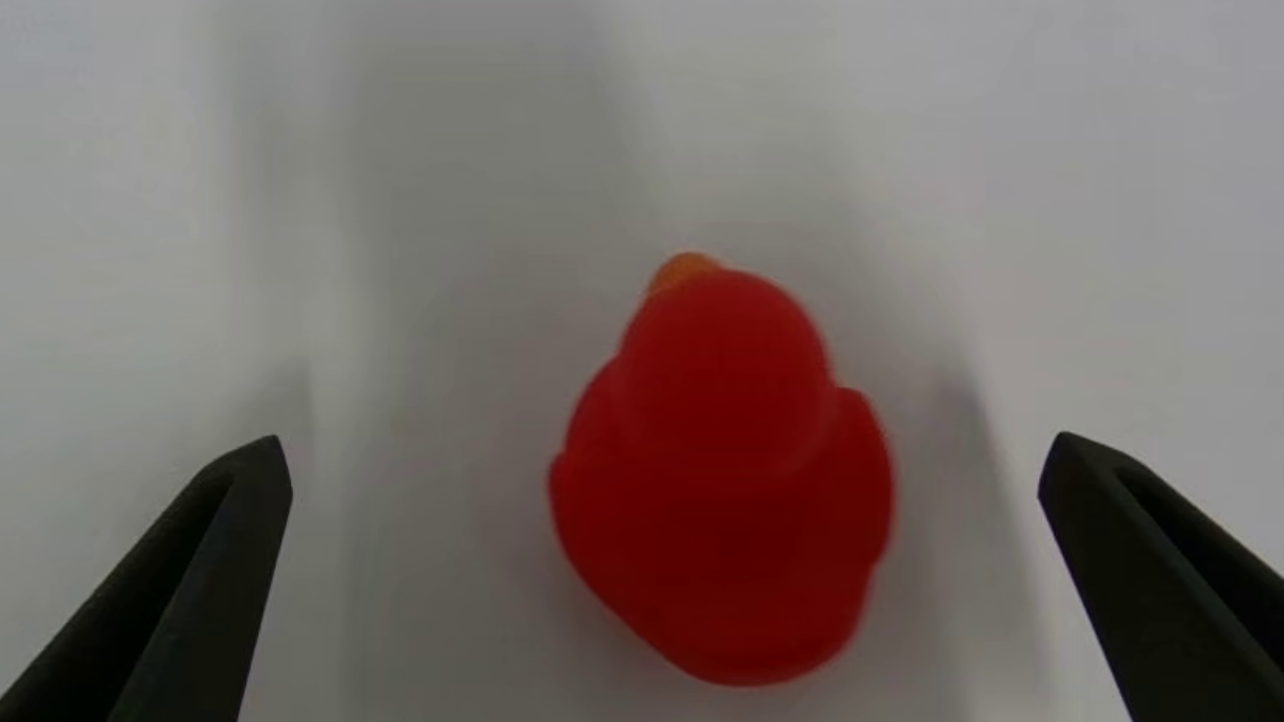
Measured across, the small red duck located at (720,482) comes to 4.4 cm.
The distance between the lens and the small red duck located at (720,482) is 11.6 cm.
